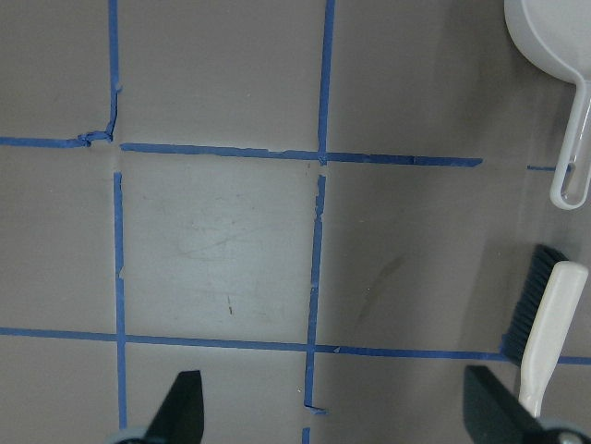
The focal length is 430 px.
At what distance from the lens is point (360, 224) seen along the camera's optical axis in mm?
507

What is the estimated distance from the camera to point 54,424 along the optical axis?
0.564 metres

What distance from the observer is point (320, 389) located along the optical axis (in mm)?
547

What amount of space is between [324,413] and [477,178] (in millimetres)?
349

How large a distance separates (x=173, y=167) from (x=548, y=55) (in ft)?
1.391

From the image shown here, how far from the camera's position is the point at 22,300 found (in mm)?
533

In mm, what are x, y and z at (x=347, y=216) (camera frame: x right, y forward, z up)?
(59, 506, 8)

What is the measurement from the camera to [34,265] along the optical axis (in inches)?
20.64

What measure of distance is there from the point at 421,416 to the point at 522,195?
0.304 meters

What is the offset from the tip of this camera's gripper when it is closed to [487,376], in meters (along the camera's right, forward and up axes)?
(0.047, -0.026, 0.010)

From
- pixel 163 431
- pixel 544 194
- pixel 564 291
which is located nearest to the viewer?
pixel 163 431

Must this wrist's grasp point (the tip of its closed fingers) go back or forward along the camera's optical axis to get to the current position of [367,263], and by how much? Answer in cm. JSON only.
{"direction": "forward", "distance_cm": 35.5}

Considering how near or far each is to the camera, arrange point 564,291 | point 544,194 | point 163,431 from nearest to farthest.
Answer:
point 163,431 < point 564,291 < point 544,194

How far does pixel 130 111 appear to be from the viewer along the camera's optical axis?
19.22 inches

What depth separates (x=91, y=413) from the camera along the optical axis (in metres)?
0.560

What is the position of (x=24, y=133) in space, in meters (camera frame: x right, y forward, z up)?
(-0.317, 0.495, 0.104)

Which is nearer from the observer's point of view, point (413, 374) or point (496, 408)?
point (496, 408)

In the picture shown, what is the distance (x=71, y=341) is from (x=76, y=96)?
0.301m

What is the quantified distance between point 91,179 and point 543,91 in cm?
52.6

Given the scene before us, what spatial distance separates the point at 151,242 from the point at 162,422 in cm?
42.9

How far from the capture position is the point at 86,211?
20.10 inches

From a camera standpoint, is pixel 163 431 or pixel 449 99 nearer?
pixel 163 431

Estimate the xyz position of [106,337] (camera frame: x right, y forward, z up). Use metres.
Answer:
(-0.242, 0.541, -0.143)

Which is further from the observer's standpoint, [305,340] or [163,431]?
[305,340]

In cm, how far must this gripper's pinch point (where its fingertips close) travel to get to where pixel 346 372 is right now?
40.7

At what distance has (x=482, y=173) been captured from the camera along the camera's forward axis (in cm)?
49.4

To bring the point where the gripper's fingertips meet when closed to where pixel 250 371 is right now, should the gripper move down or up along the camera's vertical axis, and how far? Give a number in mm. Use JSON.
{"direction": "down", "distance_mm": 130}
